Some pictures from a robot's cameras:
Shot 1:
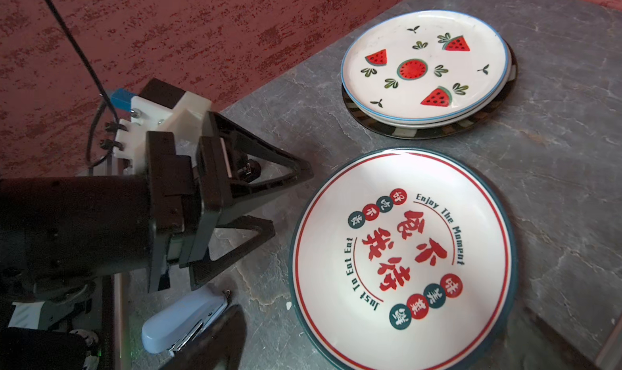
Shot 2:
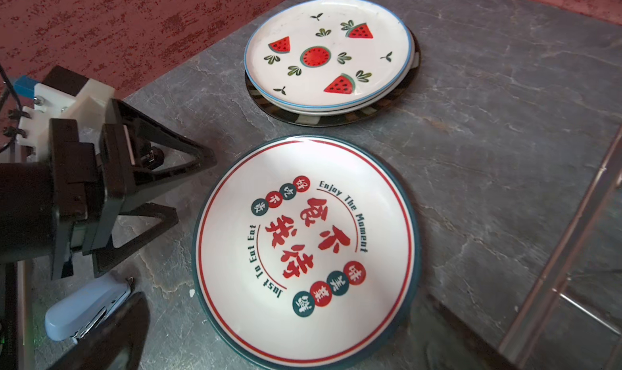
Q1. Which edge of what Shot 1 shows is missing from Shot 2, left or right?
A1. left

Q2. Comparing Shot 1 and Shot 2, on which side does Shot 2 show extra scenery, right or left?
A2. right

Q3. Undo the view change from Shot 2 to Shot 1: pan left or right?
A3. right

